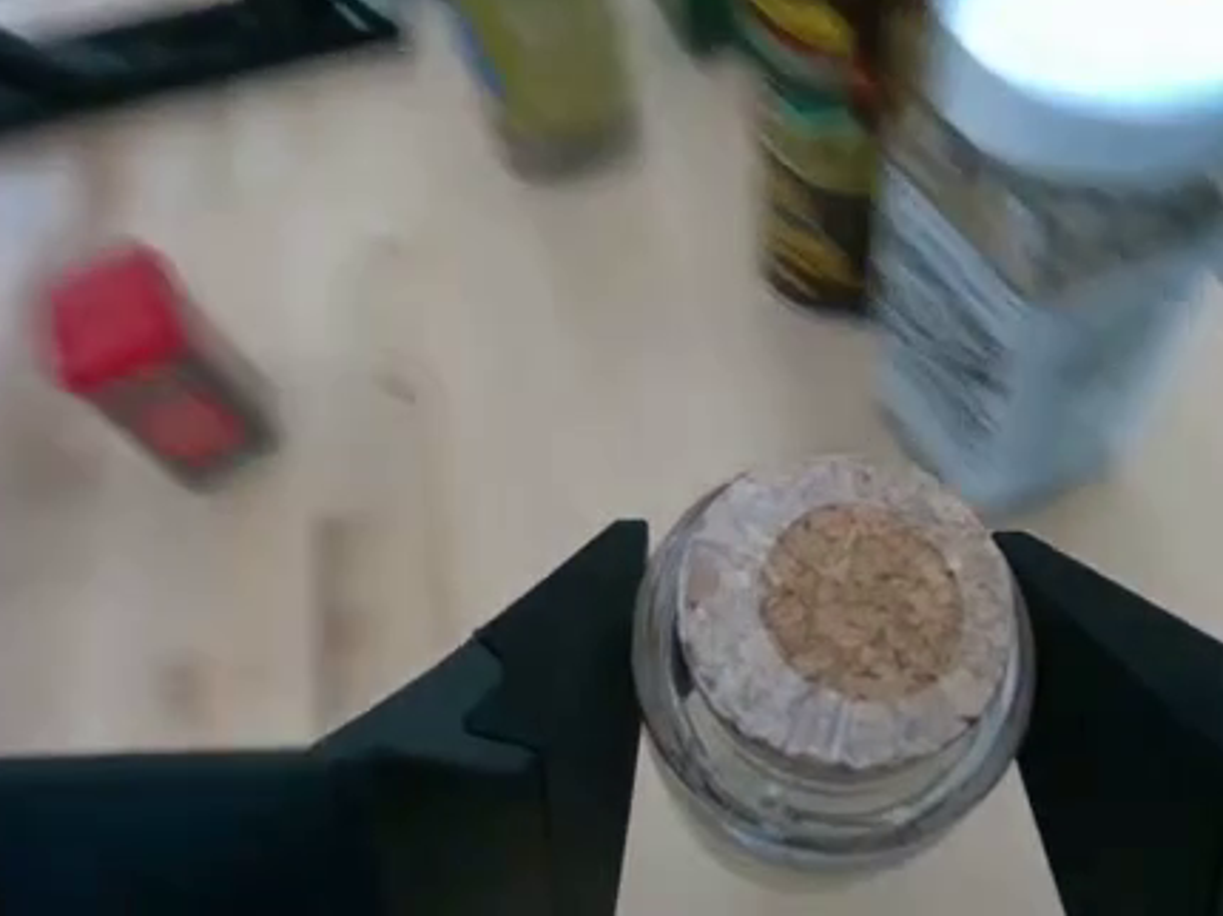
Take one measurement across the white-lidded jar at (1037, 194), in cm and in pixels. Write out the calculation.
Actual size ≈ 5.4 cm
Opposite edges: (892, 137), (1207, 261)
Size in the image = √((1207 - 892)² + (261 - 137)²) = 339 px
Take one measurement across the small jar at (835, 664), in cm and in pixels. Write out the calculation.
Actual size ≈ 3.5 cm
Opposite edges: (642, 703), (1027, 626)
Size in the image = √((1027 - 642)² + (703 - 626)²) = 393 px
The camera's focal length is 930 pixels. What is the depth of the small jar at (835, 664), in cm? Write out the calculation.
Distance from the camera = focal length × actual size / size in the image = 930 × 3.5 / 393 = 8.3 cm
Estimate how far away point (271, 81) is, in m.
0.568
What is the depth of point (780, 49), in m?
0.176
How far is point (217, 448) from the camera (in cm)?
37.8
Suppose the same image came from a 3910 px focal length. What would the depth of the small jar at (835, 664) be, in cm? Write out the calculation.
Distance from the camera = focal length × actual size / size in the image = 3910 × 3.5 / 393 = 34.8 cm
